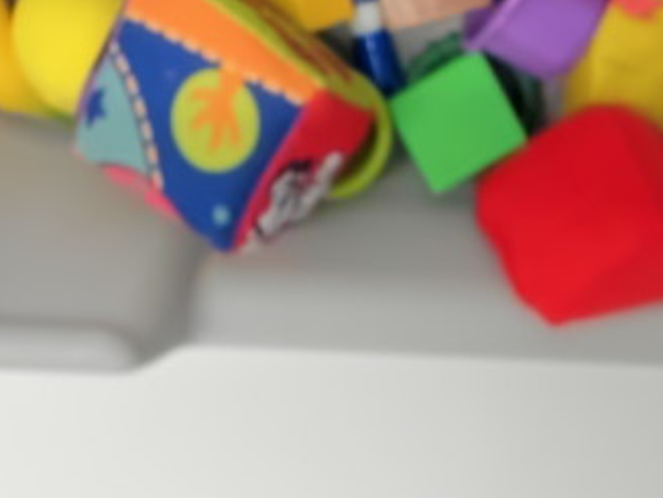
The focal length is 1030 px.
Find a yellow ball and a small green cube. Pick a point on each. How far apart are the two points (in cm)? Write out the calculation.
Yellow ball: pixel (68, 11), depth ≈ 39.8 cm
Small green cube: pixel (456, 118), depth ≈ 43.4 cm
Offset in the image plane ≈ 15.9 cm
Depth offset = 43.4 − 39.8 = 3.6 cm
Total distance = √(offset in the image plane² + depth offset²) = √(15.9² + 3.6²) = 16.3 cm
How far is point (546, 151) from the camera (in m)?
0.429
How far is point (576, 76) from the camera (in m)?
0.437
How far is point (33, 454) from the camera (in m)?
0.524
